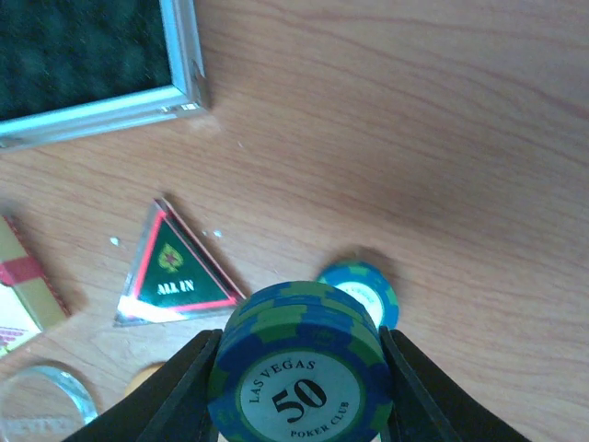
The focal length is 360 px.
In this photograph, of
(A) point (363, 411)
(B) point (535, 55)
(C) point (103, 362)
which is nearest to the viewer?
(A) point (363, 411)

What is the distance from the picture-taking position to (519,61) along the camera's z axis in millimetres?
153

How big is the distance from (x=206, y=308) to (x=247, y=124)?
0.091 meters

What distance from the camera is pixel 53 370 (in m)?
0.195

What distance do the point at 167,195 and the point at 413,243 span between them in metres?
0.121

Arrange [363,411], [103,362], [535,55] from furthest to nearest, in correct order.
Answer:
[103,362], [535,55], [363,411]

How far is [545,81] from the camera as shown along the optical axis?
152 millimetres

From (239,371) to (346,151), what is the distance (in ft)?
0.385

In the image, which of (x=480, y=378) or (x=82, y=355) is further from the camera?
(x=82, y=355)

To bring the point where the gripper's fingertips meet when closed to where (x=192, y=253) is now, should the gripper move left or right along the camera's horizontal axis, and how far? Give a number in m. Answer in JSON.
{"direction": "left", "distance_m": 0.051}

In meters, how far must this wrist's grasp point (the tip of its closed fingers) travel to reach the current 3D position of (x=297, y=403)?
0.021

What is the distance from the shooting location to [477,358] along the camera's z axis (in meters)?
0.167

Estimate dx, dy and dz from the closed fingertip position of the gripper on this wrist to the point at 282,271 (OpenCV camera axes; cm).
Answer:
(-0.7, -0.9, 8.0)

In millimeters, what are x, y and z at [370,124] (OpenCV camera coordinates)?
(34, -43, 163)

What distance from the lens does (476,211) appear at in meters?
0.161

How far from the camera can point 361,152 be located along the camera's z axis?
16.5 centimetres

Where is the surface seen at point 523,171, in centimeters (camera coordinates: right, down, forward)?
(10.0, -2.1, 15.7)

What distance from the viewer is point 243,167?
0.173 m

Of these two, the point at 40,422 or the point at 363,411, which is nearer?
the point at 363,411

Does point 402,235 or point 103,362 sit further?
point 103,362

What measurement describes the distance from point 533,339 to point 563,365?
0.018 meters

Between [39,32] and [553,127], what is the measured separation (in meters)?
0.232

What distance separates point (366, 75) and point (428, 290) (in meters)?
0.102

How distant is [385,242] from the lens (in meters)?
0.168

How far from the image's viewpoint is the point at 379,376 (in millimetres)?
73

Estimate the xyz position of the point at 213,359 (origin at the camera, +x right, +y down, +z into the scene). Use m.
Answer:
(-0.018, 0.031, 0.079)

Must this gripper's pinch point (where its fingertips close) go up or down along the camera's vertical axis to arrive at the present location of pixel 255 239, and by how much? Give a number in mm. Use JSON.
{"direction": "up", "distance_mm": 24}
